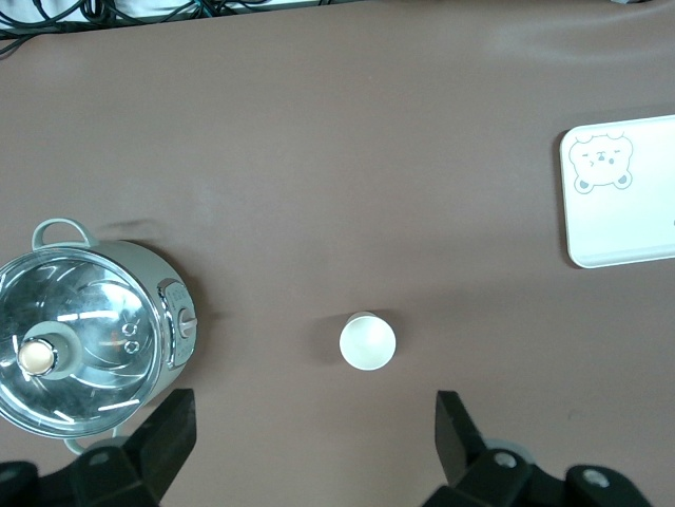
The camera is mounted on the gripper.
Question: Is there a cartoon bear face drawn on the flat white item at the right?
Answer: Yes, there is a simple outline of a bear near its corner.

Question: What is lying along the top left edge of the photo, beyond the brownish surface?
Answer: A bundle of dark cables

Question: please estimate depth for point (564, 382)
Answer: ~66.4 cm

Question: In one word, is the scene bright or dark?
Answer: Bright

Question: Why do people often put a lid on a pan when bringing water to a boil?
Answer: A lid traps heat and steam, so the water boils faster.

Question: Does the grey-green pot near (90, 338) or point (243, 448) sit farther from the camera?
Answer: Point (243, 448)

